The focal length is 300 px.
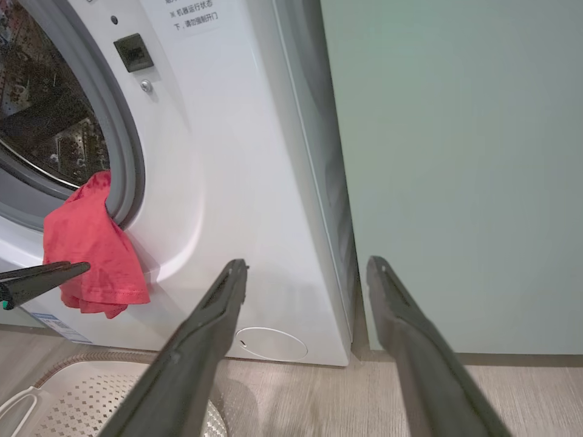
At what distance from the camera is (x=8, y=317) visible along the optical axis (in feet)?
2.08

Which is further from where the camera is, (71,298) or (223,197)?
(71,298)

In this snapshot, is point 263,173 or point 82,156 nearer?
point 263,173

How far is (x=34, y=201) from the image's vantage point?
1.303 ft

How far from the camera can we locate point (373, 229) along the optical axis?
0.863ft

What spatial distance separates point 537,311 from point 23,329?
3.614ft

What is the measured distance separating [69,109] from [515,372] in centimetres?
88.5

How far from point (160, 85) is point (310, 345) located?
1.217ft

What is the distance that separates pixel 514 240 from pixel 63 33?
0.39 metres

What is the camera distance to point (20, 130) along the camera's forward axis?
489 mm

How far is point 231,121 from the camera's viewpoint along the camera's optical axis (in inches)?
8.48

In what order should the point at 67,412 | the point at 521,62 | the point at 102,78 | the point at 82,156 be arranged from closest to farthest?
the point at 521,62, the point at 102,78, the point at 67,412, the point at 82,156

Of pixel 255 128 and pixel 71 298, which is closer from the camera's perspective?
pixel 255 128

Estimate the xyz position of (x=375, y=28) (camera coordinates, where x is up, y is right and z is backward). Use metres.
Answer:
(0.108, 0.047, -0.165)

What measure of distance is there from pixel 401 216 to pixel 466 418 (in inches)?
8.25

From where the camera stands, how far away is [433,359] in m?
0.06

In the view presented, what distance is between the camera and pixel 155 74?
0.727ft

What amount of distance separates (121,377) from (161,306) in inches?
5.75

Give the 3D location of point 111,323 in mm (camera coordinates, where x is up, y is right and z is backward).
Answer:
(-180, -308, -512)

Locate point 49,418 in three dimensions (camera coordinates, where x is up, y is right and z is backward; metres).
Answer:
(-0.300, -0.363, -0.436)

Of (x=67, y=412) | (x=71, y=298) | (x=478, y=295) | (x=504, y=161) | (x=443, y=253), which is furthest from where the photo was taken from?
(x=67, y=412)

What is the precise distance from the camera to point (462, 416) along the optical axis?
5.3 centimetres

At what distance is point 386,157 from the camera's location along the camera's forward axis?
215 mm
